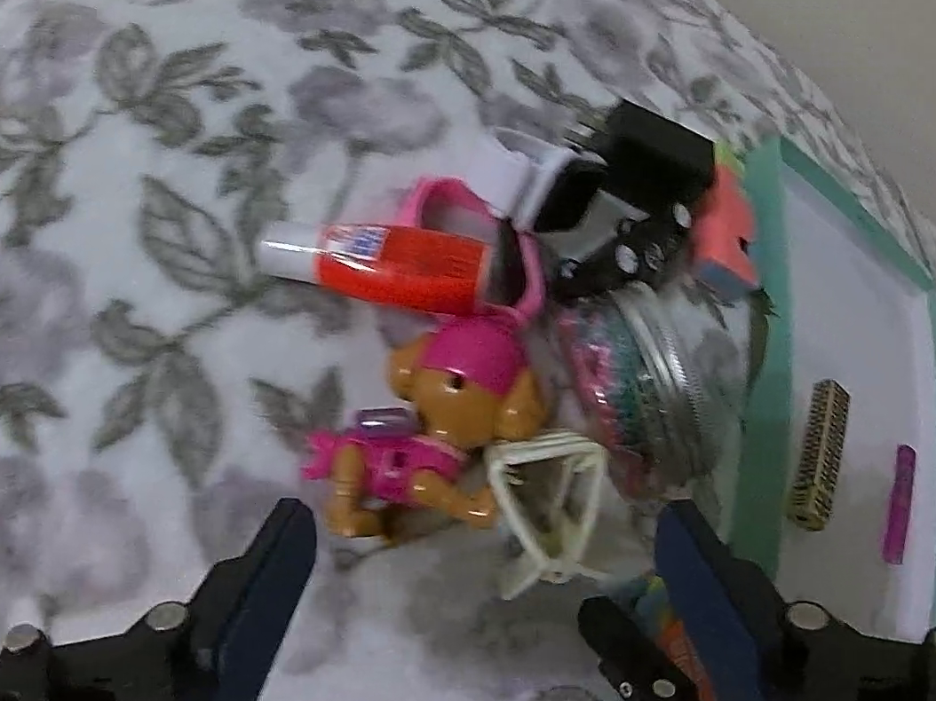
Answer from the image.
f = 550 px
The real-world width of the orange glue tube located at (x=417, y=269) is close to 0.9 inches.
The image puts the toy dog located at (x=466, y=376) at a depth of 6.2 inches.
